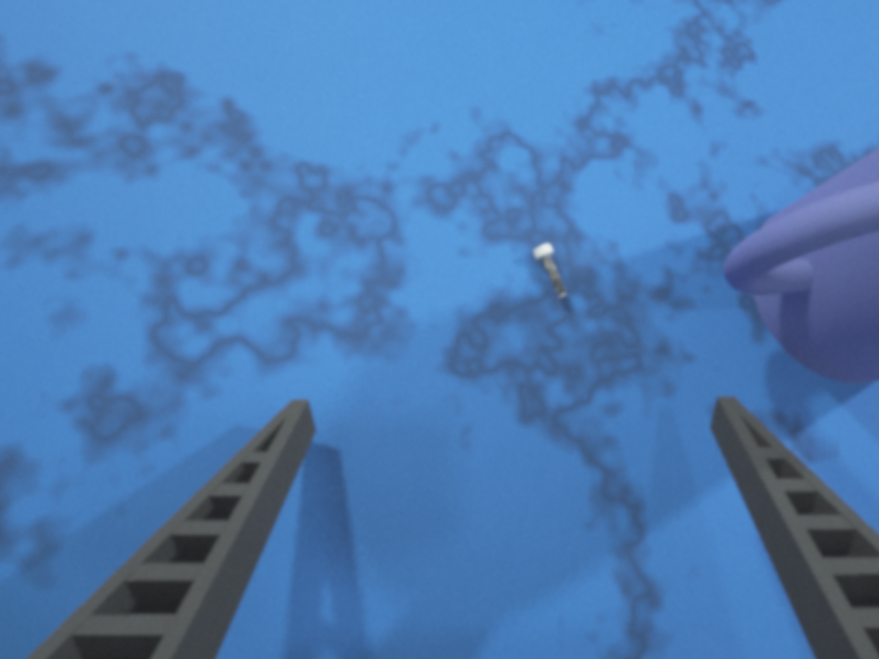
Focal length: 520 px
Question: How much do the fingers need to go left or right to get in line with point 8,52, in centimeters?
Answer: Left 14.4 centimeters

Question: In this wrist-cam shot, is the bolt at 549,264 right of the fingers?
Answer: Yes

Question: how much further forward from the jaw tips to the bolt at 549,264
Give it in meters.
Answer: 0.044 meters

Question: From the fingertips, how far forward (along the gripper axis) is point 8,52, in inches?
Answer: 2.5 inches

